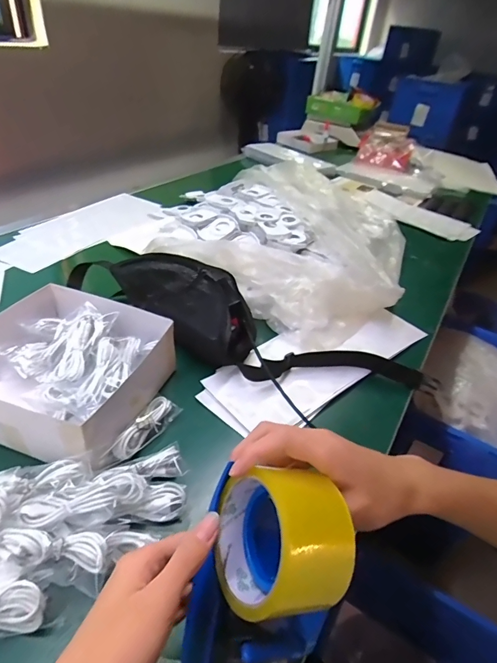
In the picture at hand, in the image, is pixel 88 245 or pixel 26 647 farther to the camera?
pixel 88 245

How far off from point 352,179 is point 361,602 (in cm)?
140.0

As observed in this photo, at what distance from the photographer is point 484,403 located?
101.2 cm

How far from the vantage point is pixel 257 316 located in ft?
2.28

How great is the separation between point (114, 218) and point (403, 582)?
1.23m

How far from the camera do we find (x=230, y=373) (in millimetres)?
594

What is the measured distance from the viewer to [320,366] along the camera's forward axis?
24.29 inches

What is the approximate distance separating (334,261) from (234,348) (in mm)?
337

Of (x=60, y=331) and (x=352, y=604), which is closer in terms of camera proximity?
(x=60, y=331)

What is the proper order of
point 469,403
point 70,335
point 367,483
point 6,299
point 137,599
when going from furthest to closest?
point 469,403 > point 6,299 > point 70,335 > point 367,483 > point 137,599

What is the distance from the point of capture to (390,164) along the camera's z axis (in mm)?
1603

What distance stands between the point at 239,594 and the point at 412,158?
1731 mm

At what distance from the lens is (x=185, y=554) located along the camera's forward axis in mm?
257

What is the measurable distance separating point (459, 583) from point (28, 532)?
1132 millimetres

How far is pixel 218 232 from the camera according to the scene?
0.85 meters

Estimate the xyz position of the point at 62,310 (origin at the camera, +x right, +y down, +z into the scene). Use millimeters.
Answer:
(-276, -31, 594)

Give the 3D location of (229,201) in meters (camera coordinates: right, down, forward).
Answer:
(-0.047, -0.312, 0.963)

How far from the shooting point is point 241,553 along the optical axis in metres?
0.30

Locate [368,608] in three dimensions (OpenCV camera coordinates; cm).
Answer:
(32.8, 75.4, 108.8)

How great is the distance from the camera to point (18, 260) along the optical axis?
798 millimetres

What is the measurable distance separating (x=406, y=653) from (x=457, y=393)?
69.0 cm

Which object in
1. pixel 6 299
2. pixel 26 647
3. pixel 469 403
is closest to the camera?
pixel 26 647

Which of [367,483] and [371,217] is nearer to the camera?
[367,483]
